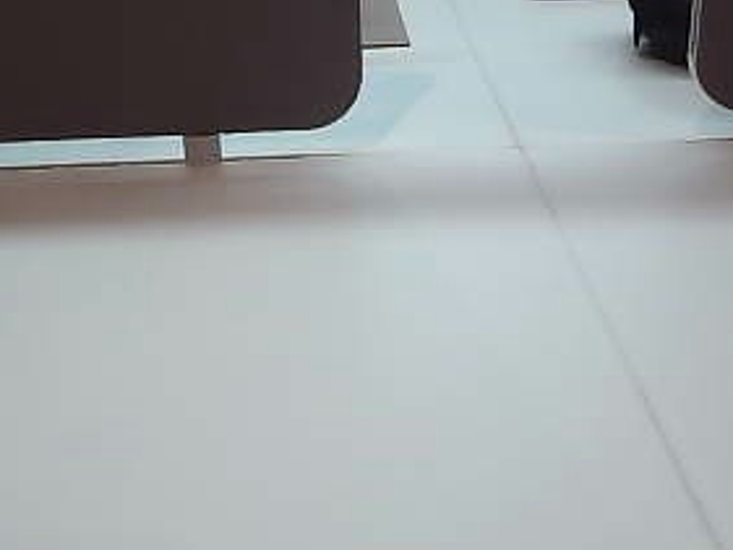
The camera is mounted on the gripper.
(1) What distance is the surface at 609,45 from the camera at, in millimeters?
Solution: That's 982 mm.
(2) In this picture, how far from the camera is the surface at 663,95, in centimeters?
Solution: 85.6 cm, roughly.
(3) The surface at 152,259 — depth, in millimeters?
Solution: It's about 613 mm away.
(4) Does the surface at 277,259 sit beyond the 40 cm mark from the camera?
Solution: yep
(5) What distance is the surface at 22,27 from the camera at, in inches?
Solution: It's 27.2 in away.
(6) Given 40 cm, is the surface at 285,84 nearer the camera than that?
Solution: nope
